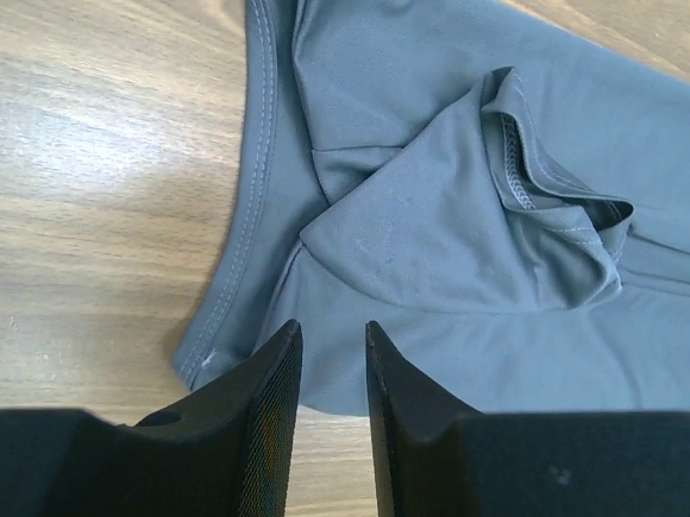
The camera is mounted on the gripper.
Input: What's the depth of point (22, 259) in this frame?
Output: 17.5 cm
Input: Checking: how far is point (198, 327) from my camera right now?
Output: 20.0 cm
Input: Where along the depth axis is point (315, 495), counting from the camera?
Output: 23.4 cm
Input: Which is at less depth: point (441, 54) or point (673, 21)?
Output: point (441, 54)
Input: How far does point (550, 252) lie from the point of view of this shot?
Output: 24.4 cm
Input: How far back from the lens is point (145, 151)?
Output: 18.6 cm
